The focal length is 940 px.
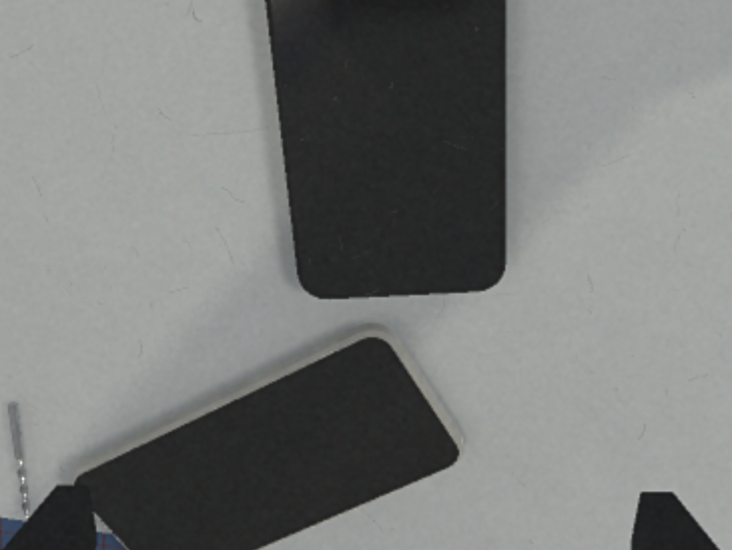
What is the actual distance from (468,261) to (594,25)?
8.7cm

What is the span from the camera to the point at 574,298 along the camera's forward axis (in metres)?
0.339

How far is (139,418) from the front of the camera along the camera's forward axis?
369 millimetres

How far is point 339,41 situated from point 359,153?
37 millimetres

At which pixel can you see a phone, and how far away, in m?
(390, 89), 0.296 m

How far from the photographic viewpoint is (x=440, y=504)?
15.22 inches

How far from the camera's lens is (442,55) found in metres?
0.291

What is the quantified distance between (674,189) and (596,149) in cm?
3.1

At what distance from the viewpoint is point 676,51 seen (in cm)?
29.7

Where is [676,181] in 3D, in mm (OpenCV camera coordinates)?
(105, -31, 318)

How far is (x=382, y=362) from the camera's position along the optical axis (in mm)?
344

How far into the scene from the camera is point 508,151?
12.35 inches

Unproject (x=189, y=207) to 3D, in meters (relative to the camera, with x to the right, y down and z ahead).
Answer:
(-0.061, -0.023, 0.326)

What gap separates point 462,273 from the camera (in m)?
0.326

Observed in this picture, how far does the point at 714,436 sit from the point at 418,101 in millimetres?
182
